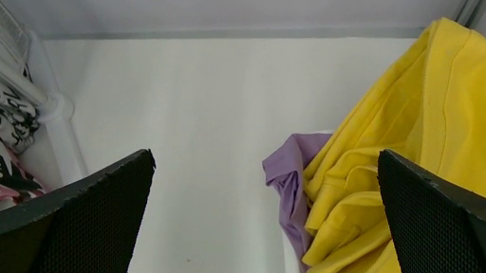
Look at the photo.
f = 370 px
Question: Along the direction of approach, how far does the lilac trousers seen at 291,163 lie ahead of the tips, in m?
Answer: 0.084 m

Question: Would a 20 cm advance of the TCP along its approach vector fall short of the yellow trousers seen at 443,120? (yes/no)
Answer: no

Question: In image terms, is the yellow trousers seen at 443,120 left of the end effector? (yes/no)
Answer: no

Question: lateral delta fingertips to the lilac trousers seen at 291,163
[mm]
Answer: right: 20 mm

